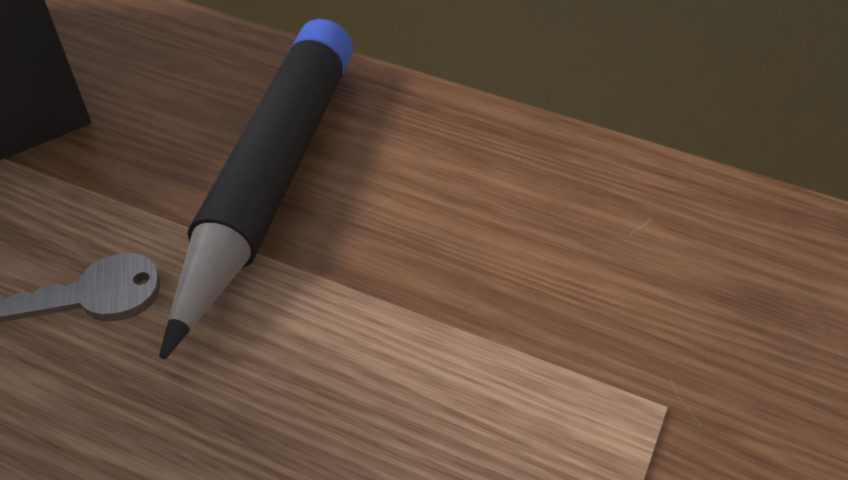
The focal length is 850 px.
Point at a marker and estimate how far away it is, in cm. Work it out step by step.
Location: (258, 173)
Edges: (218, 175), (279, 206)
Size in pixels = √((279 - 218)² + (206 - 175)²) = 68 px
Actual size ≈ 1.7 cm
Distance from the camera = focal length · actual size / size in pixels = 850 · 1.7 / 68 = 21.2 cm
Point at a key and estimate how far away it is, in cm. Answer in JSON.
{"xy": [93, 292], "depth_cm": 20.5}
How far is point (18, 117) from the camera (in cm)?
23.6
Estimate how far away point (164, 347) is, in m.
0.185
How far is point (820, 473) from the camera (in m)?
0.175
